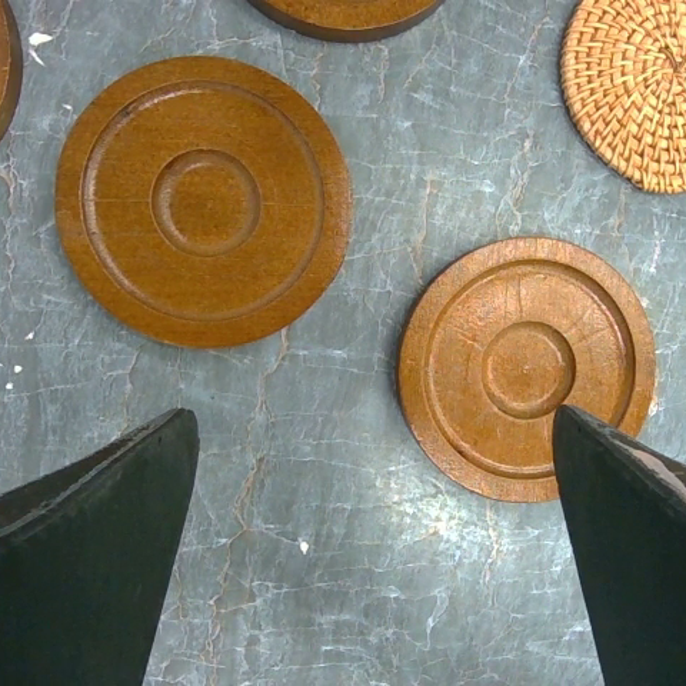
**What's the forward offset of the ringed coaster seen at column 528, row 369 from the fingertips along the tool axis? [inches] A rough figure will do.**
About 3 in

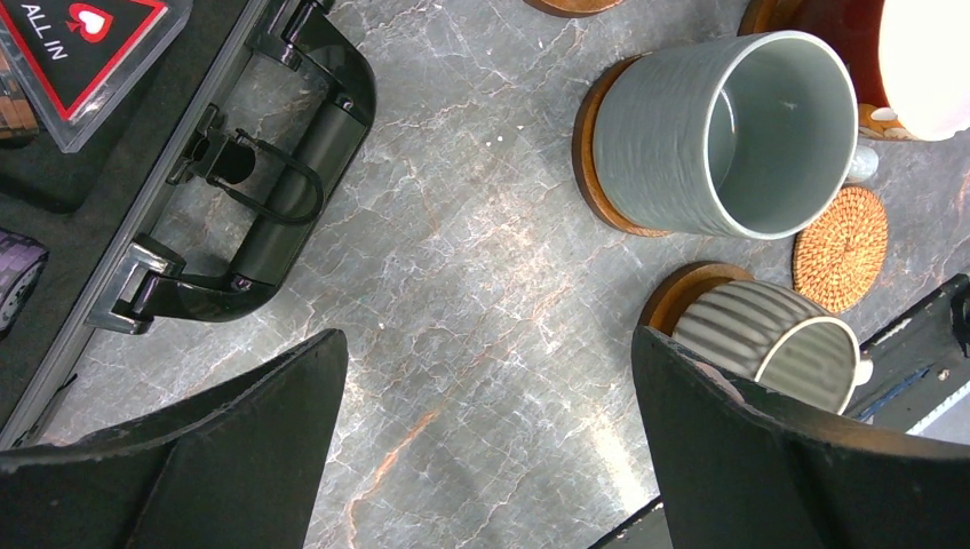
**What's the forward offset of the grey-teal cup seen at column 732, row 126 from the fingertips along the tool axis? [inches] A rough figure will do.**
About 7 in

